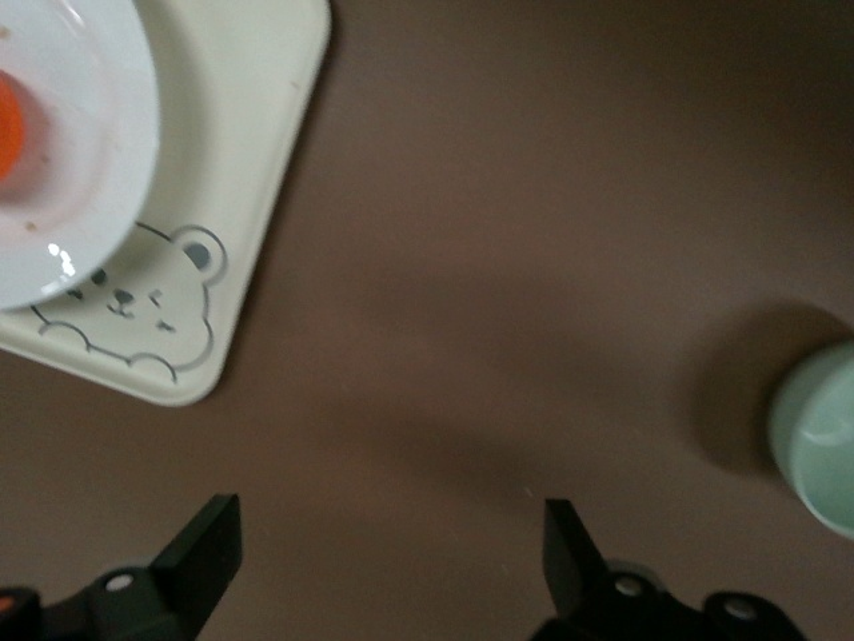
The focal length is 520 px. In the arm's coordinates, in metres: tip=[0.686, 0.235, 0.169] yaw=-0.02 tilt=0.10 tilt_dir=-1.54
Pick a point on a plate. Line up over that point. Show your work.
Plate: pixel (75, 56)
Going straight down, the gripper lands at: (408, 362)
Gap right in the picture ≈ -0.174 m
Gap up in the picture ≈ 0.177 m
Picture right, in the arm's axes = (cos(yaw), sin(yaw)) = (cos(-0.02), sin(-0.02)) = (1.000, -0.020)
Picture up, in the arm's axes = (-sin(yaw), cos(yaw)) = (0.020, 1.000)
Move = gap right × picture right + gap up × picture up = -0.174 × (1.000, -0.020) + 0.177 × (0.020, 1.000) = (-0.170, 0.180) m
New position = tip + move = (0.686, 0.235) + (-0.170, 0.180) = (0.516, 0.415) m
Distance to move = √((-0.170)² + 0.180²) = 0.248 m
Lined up already (within 0.02 m)? 0.248 ≥ 0.02, so no
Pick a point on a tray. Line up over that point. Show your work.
Tray: pixel (143, 330)
Going straight down, the gripper lands at: (408, 362)
Gap right in the picture ≈ -0.163 m
Gap up in the picture ≈ 0.024 m
Picture right, in the arm's axes = (cos(yaw), sin(yaw)) = (cos(-0.02), sin(-0.02)) = (1.000, -0.020)
Picture up, in the arm's axes = (-sin(yaw), cos(yaw)) = (0.020, 1.000)
Move = gap right × picture right + gap up × picture up = -0.163 × (1.000, -0.020) + 0.024 × (0.020, 1.000) = (-0.163, 0.027) m
New position = tip + move = (0.686, 0.235) + (-0.163, 0.027) = (0.523, 0.262) m
Distance to move = √((-0.163)² + 0.027²) = 0.165 m
Lined up already (within 0.02 m)? 0.165 ≥ 0.02, so no
